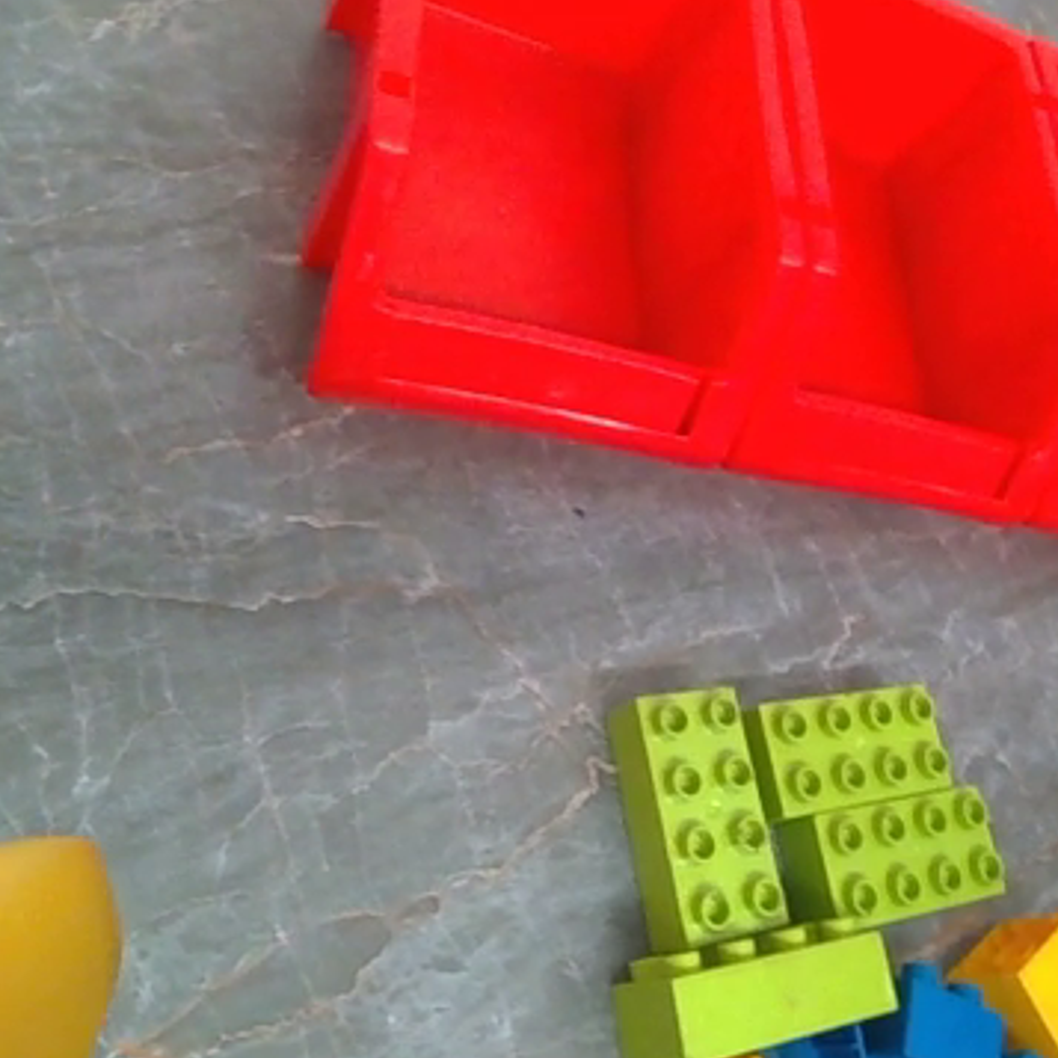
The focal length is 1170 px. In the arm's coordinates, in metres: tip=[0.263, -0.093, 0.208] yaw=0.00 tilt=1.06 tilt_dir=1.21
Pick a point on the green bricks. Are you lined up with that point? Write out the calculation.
Green bricks: pixel (810, 828)
Spot straight below the gripper: (189, 1017)
Gap right in the picture: about 0.150 m
Gap up in the picture: about 0.051 m
Picture right, in the arm's axes = (cos(yaw), sin(yaw)) = (cos(0.00), sin(0.00)) = (1.000, 0.000)
Picture up, in the arm's axes = (-sin(yaw), cos(yaw)) = (0.000, 1.000)
Move = gap right * picture right + gap up * picture up = 0.150 * (1.000, 0.000) + 0.051 * (0.000, 1.000) = (0.150, 0.051) m
New position = tip + move = (0.263, -0.093) + (0.150, 0.051) = (0.413, -0.042) m
Length of the move = sqrt(0.150^2 + 0.051^2) = 0.158 m
Lined up (within 0.02 m)? 0.158 >= 0.02, so no
